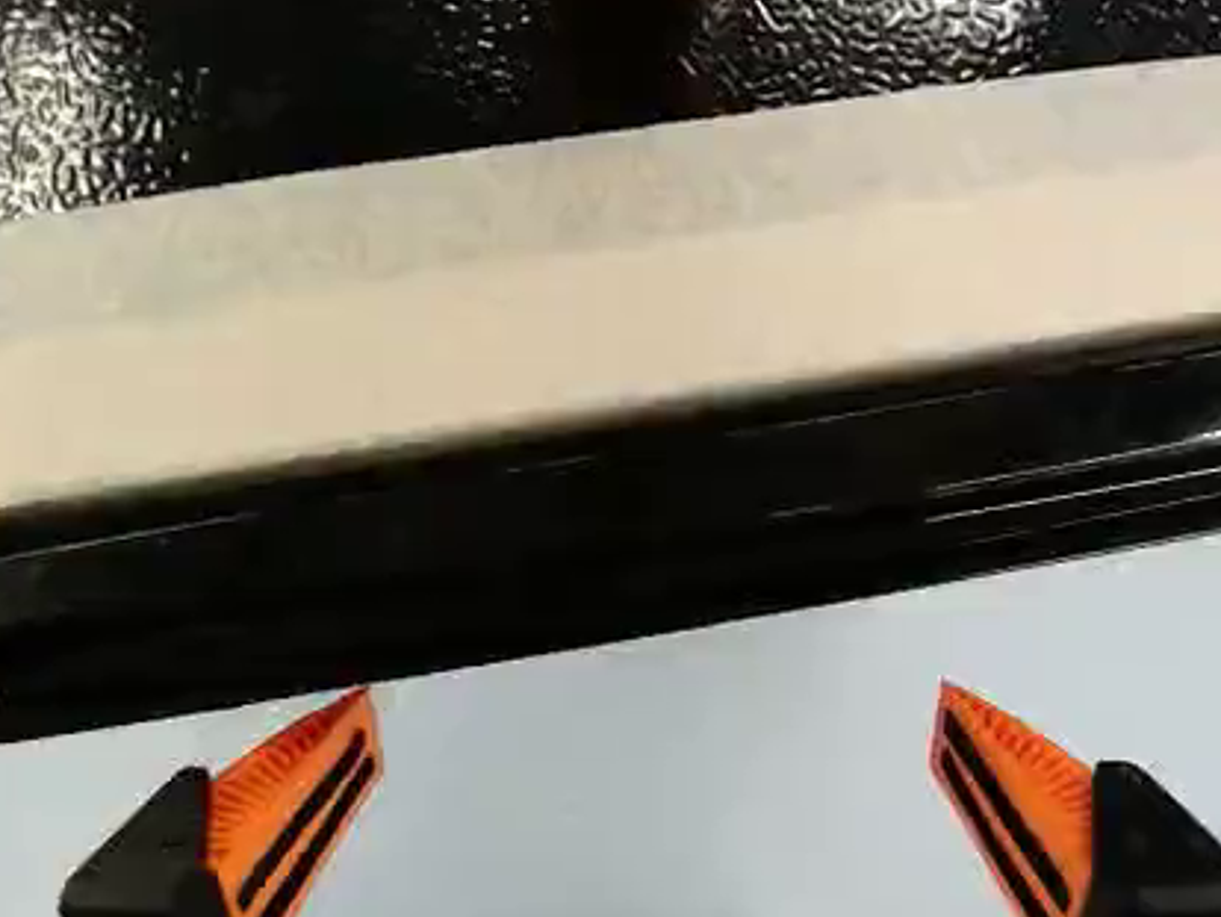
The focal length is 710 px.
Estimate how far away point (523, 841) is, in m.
0.897
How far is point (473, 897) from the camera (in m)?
0.891
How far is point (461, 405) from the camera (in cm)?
12.6
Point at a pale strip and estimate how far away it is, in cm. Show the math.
Position in the image: (314, 316)
Edges: (593, 136), (637, 407)
Apparent size = √((637 − 593)² + (407 − 136)²) = 275 px
Physical size ≈ 5.1 cm
Depth = focal length × physical size ÷ apparent size = 710 × 5.1 ÷ 275 = 13.2 cm
